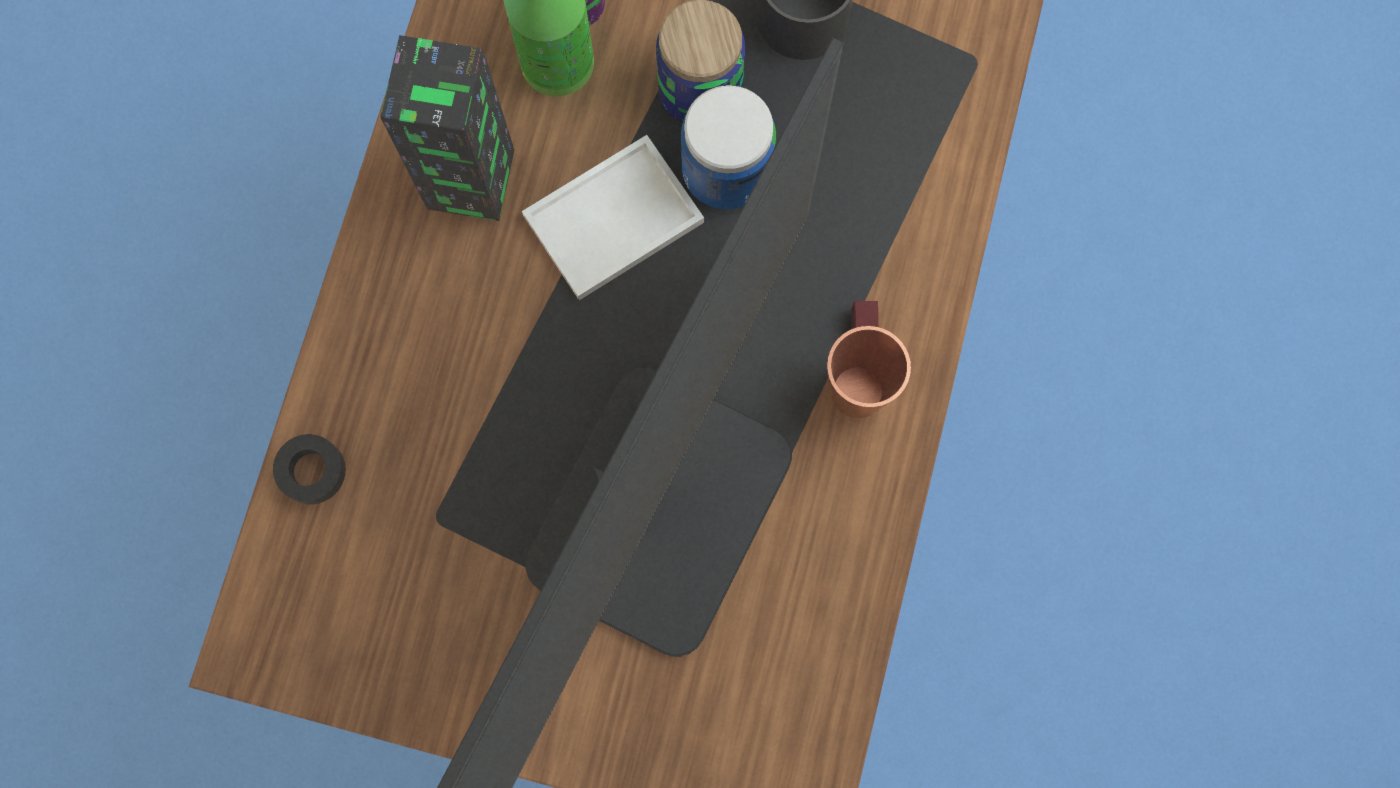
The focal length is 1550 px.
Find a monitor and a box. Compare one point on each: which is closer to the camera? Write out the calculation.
Monitor: at (641, 470), depth ≈ 105.7 cm
Box: at (449, 126), depth ≈ 121.7 cm
Compare the depths: 105.7 < 121.7
Answer: monitor
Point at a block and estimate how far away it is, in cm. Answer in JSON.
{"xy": [864, 314], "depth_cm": 137.7}
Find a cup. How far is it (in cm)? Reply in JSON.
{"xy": [867, 370], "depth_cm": 139.2}
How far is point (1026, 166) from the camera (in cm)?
223.8
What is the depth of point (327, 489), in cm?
135.3
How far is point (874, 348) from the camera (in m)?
1.343
